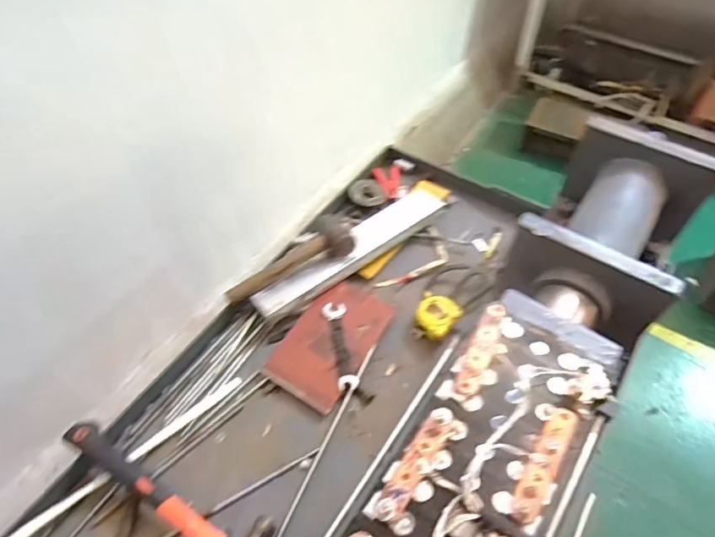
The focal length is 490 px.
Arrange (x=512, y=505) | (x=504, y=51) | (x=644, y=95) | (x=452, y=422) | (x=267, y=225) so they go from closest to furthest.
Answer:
1. (x=512, y=505)
2. (x=452, y=422)
3. (x=267, y=225)
4. (x=644, y=95)
5. (x=504, y=51)

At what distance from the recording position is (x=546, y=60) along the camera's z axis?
2.20 meters

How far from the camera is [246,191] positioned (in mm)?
1563

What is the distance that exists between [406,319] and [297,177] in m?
0.98

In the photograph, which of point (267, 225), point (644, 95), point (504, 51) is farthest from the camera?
point (504, 51)

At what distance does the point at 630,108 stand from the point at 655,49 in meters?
0.55

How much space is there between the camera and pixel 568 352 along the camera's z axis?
1.647ft

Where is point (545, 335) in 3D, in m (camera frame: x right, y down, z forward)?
(0.196, 0.069, 0.510)

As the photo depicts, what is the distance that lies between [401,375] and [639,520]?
0.93 m

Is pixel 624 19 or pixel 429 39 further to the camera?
pixel 624 19

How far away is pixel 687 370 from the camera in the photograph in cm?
157.2

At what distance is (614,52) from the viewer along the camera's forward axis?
2443 millimetres

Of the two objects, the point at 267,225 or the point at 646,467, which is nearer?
the point at 646,467

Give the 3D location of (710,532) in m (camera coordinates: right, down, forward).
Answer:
(0.918, 0.686, 1.274)

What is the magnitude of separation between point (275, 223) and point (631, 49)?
2.00 meters

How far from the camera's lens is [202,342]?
857 millimetres

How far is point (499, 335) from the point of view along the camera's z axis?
19.84 inches

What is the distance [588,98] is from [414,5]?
936 mm

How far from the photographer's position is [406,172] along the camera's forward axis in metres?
1.08

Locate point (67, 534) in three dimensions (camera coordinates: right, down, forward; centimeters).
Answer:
(-40.9, 37.4, 69.7)

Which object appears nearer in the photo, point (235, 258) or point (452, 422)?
point (452, 422)

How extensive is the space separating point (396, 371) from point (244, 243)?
2.981ft

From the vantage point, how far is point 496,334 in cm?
50.2
